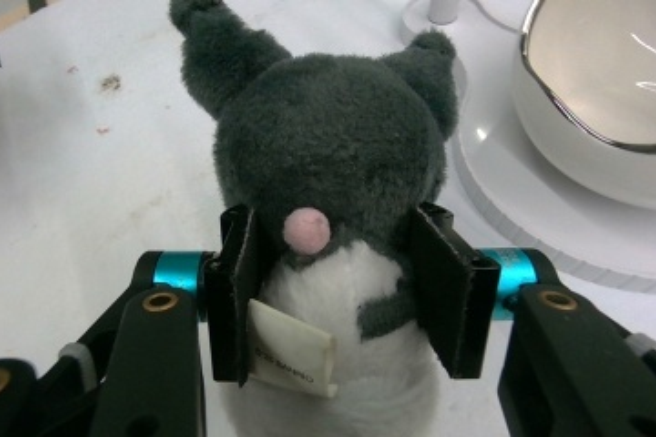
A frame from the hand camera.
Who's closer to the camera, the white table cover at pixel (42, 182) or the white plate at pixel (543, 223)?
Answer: The white plate
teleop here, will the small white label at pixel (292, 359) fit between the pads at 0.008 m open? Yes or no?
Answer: No
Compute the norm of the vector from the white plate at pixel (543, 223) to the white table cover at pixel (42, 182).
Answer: 0.323 m
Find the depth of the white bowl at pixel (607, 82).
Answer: 0.222 m
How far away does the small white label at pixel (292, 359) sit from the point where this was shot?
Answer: 0.076 m
